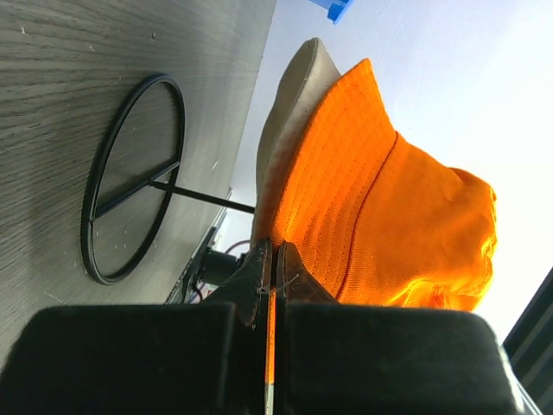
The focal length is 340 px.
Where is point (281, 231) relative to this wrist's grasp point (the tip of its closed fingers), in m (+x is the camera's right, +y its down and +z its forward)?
(0.004, -0.007, 0.003)

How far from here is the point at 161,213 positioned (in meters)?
0.30

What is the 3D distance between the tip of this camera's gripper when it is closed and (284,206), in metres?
0.02

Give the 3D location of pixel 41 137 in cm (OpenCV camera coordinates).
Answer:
(-8.5, -2.6, 12.1)

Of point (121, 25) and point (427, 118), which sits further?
point (427, 118)

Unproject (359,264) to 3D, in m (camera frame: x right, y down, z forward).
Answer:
(0.044, 0.029, 0.178)

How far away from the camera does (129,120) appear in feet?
0.61

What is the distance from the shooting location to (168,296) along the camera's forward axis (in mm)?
440

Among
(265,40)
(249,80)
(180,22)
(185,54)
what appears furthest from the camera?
(265,40)

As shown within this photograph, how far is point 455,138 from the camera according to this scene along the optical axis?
2.679 feet

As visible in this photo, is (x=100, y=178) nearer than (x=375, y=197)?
Yes

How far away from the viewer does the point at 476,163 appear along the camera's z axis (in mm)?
836

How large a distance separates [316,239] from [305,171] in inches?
1.36

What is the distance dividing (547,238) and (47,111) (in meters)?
1.12

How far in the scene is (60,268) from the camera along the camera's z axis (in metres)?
0.16

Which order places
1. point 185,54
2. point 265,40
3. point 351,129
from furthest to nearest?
1. point 265,40
2. point 185,54
3. point 351,129

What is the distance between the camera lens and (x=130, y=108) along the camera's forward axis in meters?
0.17

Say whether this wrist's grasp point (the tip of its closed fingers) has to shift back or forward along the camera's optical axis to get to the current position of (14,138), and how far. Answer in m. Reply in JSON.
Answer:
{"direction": "back", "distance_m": 0.041}

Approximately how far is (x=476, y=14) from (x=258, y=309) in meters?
0.89

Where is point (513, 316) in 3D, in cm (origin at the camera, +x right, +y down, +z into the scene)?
(70.2, 31.7, 99.0)

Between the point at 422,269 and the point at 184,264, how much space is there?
382mm

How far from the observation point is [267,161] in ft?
0.52

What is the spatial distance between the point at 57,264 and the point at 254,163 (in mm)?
713

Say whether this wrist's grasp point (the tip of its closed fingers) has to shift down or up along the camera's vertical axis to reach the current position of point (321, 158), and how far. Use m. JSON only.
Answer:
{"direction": "up", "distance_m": 0.042}

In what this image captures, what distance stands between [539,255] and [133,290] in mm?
1052

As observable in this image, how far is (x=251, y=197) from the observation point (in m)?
0.89

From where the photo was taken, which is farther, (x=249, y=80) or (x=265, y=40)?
(x=265, y=40)
